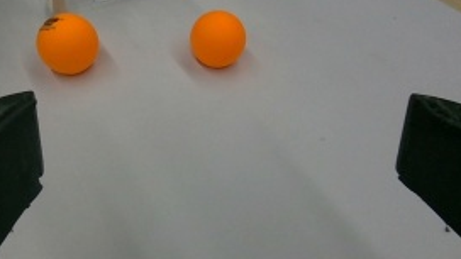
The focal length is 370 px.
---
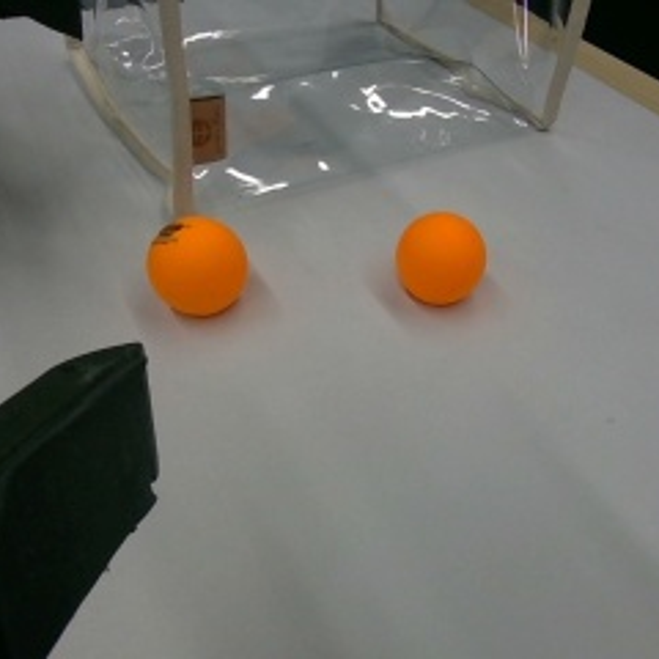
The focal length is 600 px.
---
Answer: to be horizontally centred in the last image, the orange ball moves right.
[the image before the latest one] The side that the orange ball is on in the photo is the left.
